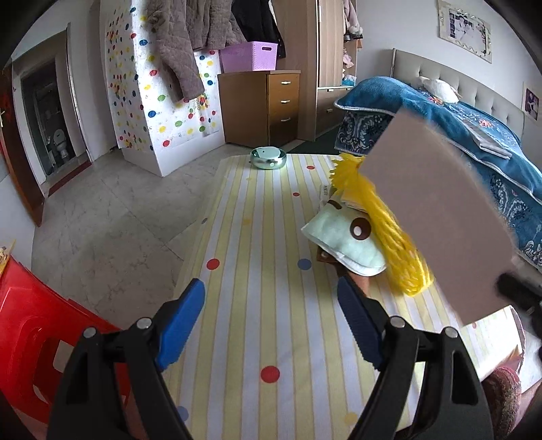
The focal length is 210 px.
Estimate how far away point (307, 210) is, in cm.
28.2
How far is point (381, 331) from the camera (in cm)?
6.5
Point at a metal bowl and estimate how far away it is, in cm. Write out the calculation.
Position in the image: (268, 157)
Edge pixels: (250, 158), (286, 158)
Size in the image = 286 - 250 = 36 px
Real size ~ 6.7 cm
Depth = focal length * real size / size in the image = 210 * 6.7 / 36 = 39.1 cm
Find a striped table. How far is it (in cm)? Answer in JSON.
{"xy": [271, 270], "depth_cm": 21.2}
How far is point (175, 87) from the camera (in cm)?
92.5
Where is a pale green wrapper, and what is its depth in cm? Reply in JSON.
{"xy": [342, 240], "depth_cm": 17.9}
